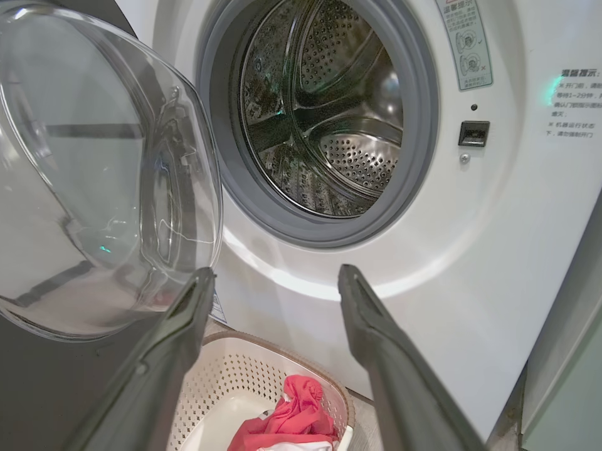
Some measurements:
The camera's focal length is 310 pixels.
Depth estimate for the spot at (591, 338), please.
30.7 cm

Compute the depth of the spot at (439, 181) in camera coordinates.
32.6 cm

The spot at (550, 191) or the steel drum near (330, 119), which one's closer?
The spot at (550, 191)

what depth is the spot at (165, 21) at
38.0 cm

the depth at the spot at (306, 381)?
44.9 cm

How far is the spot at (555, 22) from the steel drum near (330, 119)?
56.6 cm

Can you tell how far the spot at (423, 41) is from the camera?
27.5 cm

